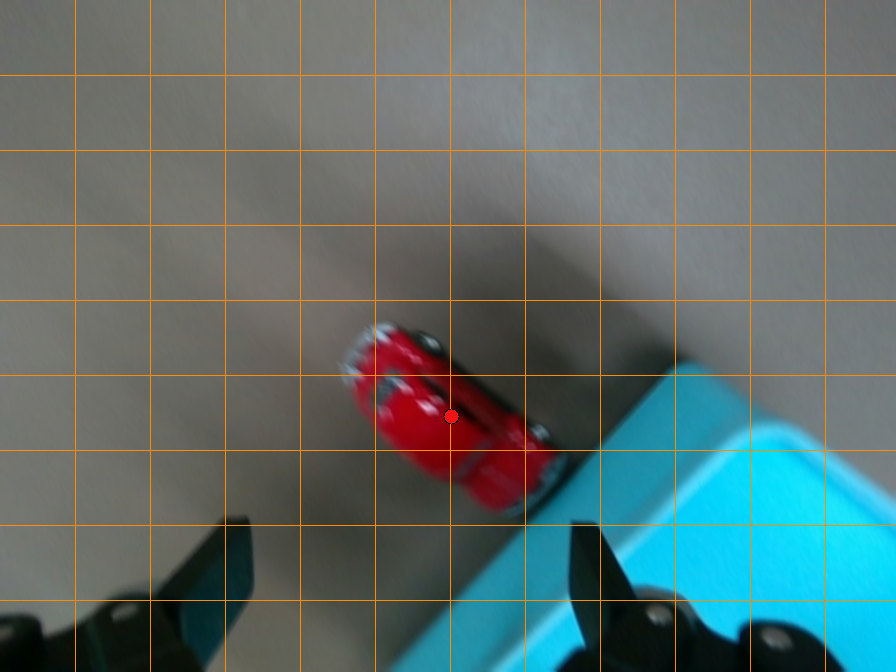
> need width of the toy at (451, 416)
~0.050 m
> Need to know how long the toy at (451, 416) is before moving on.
~0.122 m
